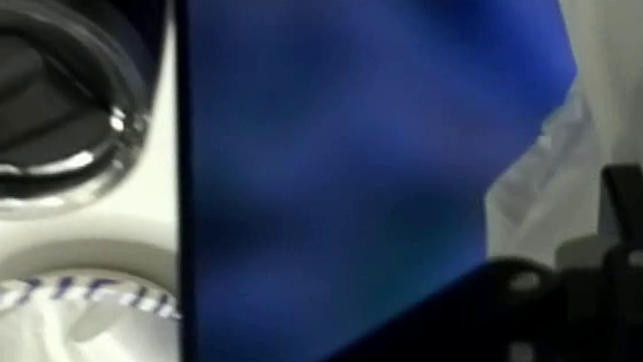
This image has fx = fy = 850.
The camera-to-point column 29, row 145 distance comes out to 9.2 inches.
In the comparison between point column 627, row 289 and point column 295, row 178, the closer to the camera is point column 627, row 289.
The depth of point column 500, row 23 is 9.2 inches.
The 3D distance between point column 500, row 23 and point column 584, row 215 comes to 3.4 inches.
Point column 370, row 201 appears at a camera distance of 8.6 inches.
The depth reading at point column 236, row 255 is 8.6 inches.
